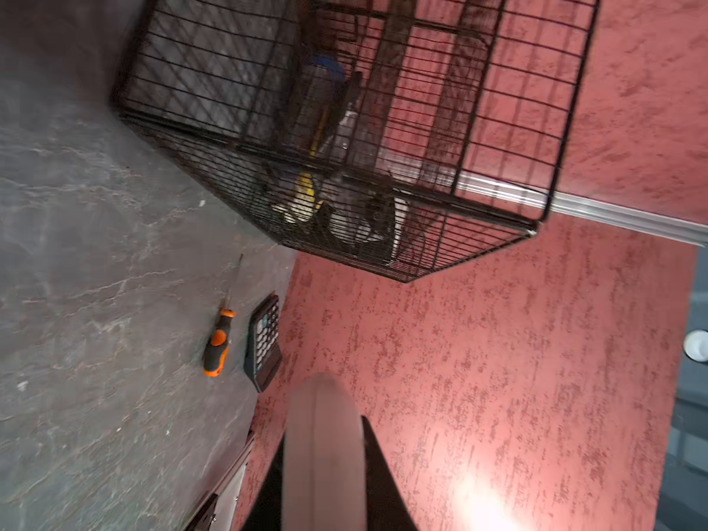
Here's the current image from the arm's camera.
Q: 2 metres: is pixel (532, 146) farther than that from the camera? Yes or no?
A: No
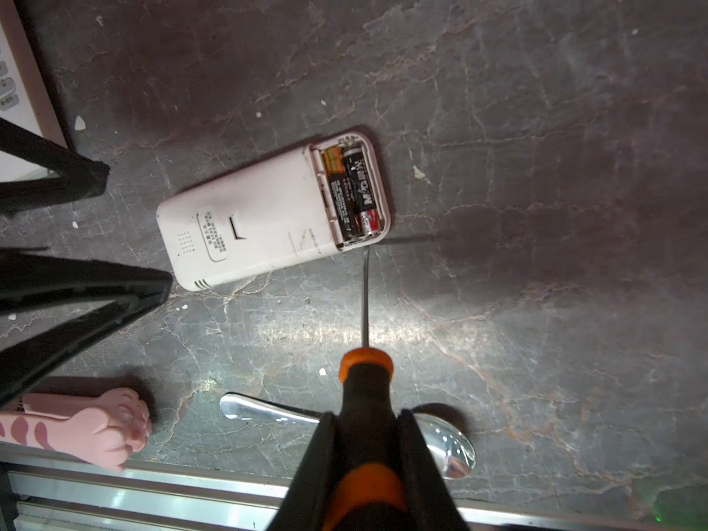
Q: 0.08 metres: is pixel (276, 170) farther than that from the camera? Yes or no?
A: Yes
